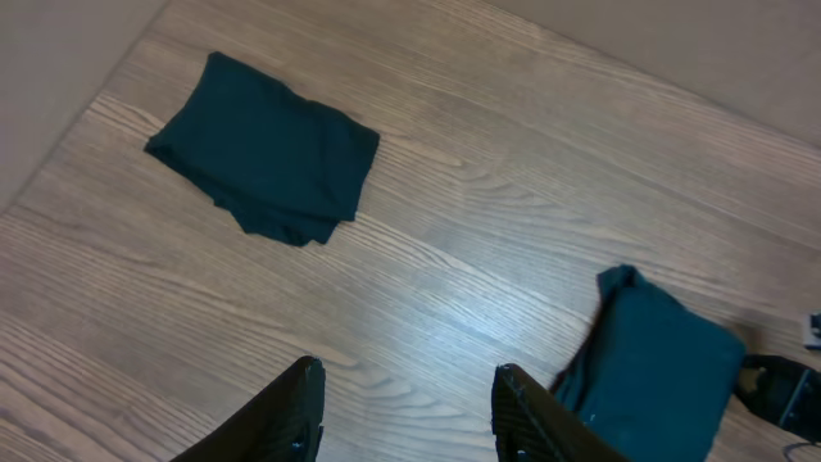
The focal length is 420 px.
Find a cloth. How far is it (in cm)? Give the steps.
Location: (270, 149)
Endpoints: (177, 114), (357, 204)
Apparent span = √((357 − 177)² + (204 − 114)²) = 201 px
Real span ≈ 23.1 cm
Distance = focal length × real span / apparent span = 420 × 23.1 / 201 = 48.3 cm
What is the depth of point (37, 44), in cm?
55.1
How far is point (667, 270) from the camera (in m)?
0.53
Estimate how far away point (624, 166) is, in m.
0.57
